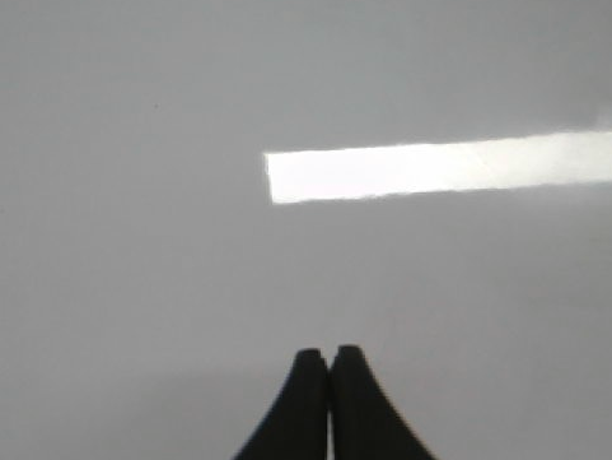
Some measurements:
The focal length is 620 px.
The distance from the camera to the spot at 281,13 exceeds that to the spot at 593,170 by 3.5 cm.
Checking the spot at 556,82 against the spot at 445,426, the one with less depth is the spot at 445,426.
The scene depth at the spot at 403,86 is 22.4 cm.
Measured in 3D, the distance from the spot at 281,13 to the spot at 514,315 is 14.1 cm.
From the viewpoint of this photo, the spot at 514,315 is 19.2 cm away.
The range from the camera to the spot at 369,278 is 20.2 cm.
In the real scene, the spot at 593,170 and the spot at 445,426 are separated by 9.7 cm, point to point.
